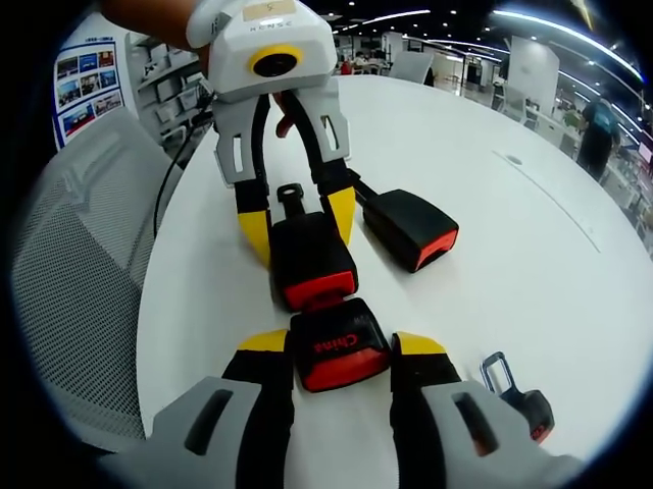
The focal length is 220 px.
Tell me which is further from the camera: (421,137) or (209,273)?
(421,137)

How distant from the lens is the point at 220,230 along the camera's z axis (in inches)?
7.88

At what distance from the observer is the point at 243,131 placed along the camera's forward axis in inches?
4.83

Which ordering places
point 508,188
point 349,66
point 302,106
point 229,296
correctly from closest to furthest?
point 302,106 → point 229,296 → point 508,188 → point 349,66

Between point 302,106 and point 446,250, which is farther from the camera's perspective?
point 446,250

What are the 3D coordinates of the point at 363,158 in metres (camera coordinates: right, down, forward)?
(0.042, -0.114, 0.283)

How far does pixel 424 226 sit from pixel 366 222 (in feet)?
0.186

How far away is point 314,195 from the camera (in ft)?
0.748

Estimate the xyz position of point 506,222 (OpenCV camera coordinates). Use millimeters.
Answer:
(195, -20, 185)

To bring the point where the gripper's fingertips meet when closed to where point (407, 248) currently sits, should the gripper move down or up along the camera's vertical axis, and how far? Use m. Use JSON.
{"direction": "up", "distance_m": 0.057}

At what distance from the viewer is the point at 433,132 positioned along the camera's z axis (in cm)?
36.8

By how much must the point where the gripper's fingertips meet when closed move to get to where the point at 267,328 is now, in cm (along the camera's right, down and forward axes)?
(-4.8, -0.3, 0.5)

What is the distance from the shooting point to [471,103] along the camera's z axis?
713mm

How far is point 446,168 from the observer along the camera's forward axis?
0.262 m

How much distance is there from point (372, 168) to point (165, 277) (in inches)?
10.59

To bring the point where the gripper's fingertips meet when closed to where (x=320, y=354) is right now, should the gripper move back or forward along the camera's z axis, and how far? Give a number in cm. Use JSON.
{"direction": "back", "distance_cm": 2.9}

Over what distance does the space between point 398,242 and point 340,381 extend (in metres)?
0.103

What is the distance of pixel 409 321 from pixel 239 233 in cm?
16.7

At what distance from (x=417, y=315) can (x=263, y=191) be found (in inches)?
5.31

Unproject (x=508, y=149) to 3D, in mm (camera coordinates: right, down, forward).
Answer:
(409, -214, 345)

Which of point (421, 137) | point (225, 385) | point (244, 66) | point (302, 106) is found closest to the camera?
point (225, 385)

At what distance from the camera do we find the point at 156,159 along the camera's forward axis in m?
0.267

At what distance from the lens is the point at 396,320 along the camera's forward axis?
130 millimetres

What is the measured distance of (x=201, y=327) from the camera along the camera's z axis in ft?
0.426

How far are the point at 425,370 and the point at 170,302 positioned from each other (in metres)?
0.194

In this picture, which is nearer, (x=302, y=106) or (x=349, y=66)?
(x=302, y=106)

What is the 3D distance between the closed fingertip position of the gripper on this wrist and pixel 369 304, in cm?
3.2
